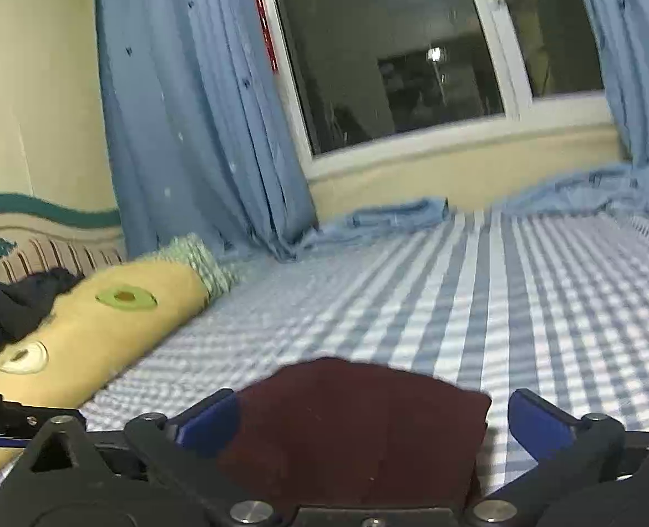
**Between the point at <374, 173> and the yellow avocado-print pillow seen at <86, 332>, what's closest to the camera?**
The yellow avocado-print pillow seen at <86, 332> is the nearer one.

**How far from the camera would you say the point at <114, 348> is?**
Roughly 773 millimetres from the viewpoint.

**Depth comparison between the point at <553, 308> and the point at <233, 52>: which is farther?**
The point at <233, 52> is deeper.

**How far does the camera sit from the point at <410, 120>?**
Roughly 1484 millimetres.

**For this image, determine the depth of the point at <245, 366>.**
The camera is 646 millimetres from the point at <245, 366>.

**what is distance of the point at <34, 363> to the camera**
I'd estimate 621 millimetres.

